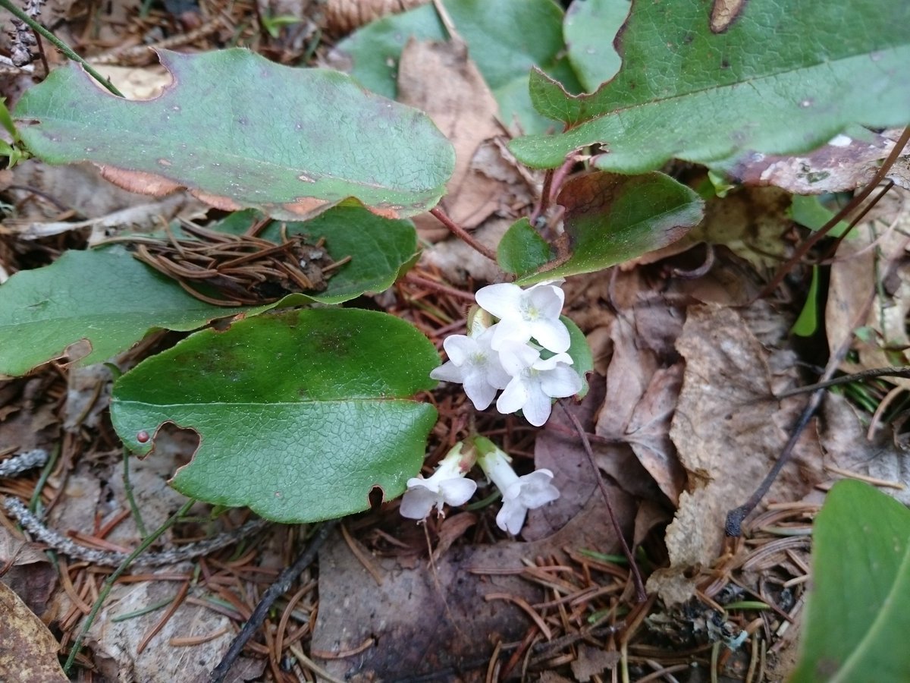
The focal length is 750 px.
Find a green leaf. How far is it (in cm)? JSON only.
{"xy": [245, 136], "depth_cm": 10.3}
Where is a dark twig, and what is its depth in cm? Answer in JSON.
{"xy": [610, 507], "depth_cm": 10.4}
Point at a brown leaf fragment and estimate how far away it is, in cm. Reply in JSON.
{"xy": [727, 437], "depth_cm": 11.1}
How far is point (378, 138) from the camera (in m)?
0.108
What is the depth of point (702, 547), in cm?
10.4
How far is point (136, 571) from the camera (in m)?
0.108
